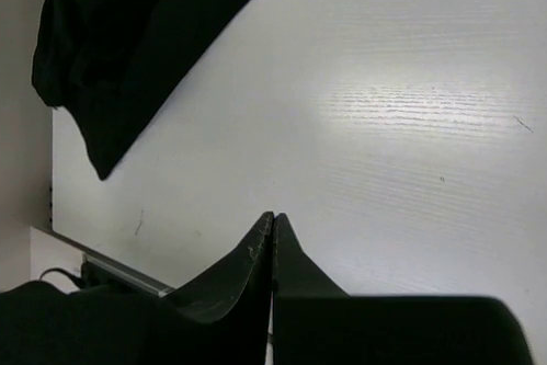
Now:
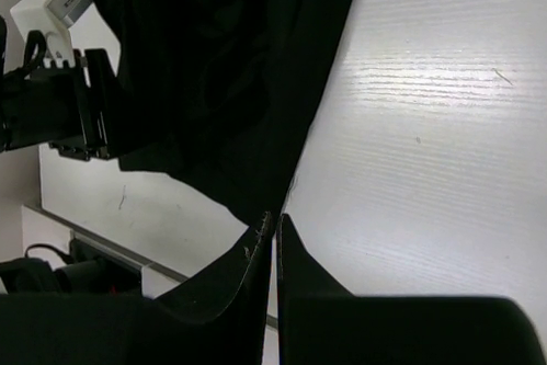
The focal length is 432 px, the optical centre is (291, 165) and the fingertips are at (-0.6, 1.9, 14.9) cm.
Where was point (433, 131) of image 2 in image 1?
[442, 160]
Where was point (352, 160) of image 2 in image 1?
[363, 185]
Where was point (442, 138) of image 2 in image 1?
[451, 166]
